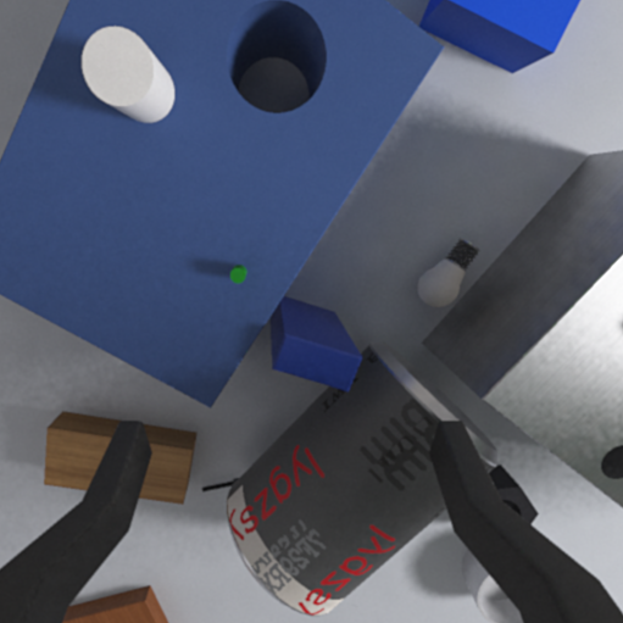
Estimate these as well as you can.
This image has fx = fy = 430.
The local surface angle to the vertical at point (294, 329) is 0°.
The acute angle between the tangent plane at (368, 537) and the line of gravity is 87°.
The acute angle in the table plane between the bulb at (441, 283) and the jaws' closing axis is 57°.
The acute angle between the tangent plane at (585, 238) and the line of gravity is 0°.
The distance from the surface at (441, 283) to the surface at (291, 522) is 13 centimeters.
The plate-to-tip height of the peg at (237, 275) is 1 centimeter.
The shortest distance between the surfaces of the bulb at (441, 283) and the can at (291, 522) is 3 centimeters.
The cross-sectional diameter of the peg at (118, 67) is 2 centimeters.
